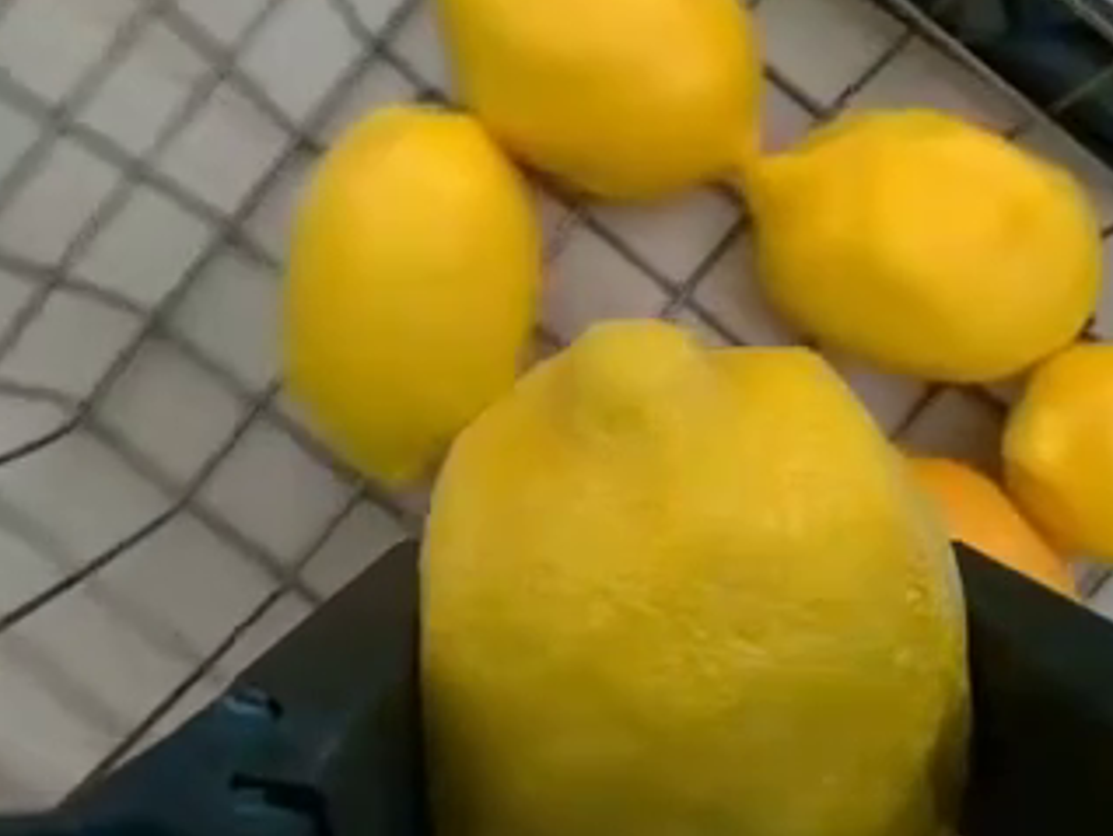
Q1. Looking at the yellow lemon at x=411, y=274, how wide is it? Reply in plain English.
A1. roughly 4.6cm

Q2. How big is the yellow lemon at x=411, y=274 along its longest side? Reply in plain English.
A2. Estimated 7.0cm.

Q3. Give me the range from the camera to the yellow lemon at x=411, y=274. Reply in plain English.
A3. That's 20.3cm.

